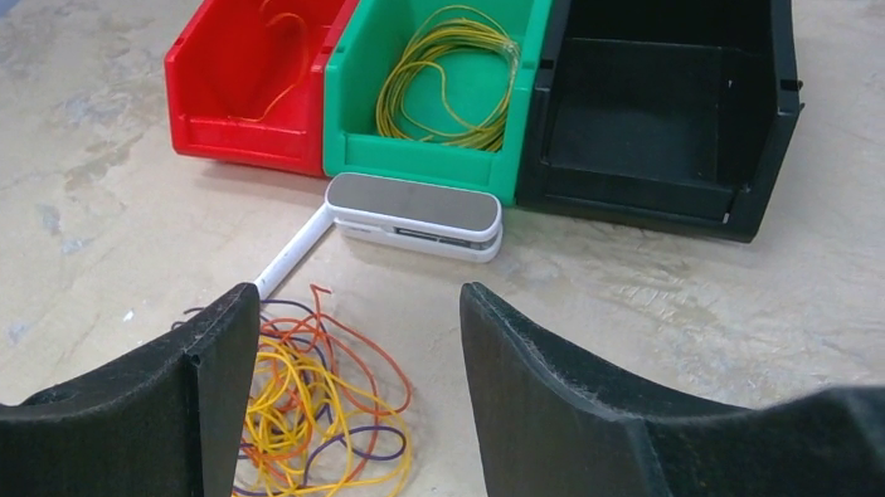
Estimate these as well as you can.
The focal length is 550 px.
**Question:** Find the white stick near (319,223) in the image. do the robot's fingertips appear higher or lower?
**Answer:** Lower.

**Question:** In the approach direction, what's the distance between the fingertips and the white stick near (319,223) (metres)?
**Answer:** 0.149 m.

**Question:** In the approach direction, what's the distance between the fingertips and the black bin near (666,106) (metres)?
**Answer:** 0.210 m.

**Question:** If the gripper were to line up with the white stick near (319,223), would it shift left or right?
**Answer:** Left.

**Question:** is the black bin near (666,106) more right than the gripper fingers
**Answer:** Yep.

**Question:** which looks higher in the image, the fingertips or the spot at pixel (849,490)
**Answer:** The fingertips.

